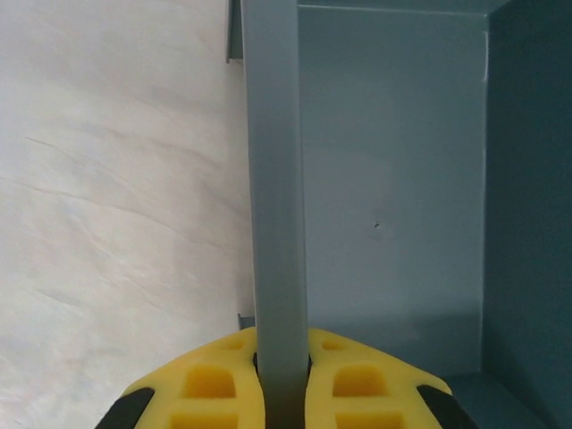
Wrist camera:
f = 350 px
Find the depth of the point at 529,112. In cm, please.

16.8 centimeters.

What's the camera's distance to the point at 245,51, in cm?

Close to 6.4 centimeters.

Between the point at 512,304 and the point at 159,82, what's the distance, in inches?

8.2 inches

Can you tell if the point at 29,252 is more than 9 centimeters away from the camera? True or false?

True.

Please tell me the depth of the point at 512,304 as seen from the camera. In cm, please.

That's 18.0 centimeters.

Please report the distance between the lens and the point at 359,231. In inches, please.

I'd estimate 7.4 inches.

